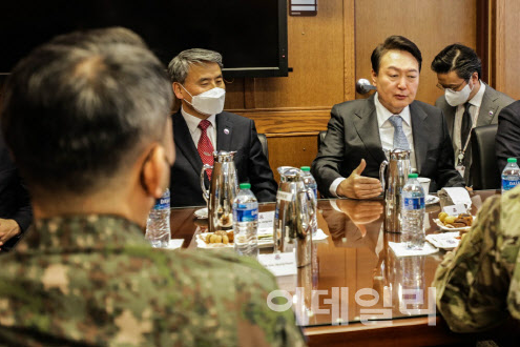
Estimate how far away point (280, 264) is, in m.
1.635
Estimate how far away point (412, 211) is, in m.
1.967
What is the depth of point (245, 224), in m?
1.812
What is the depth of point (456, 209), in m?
2.172
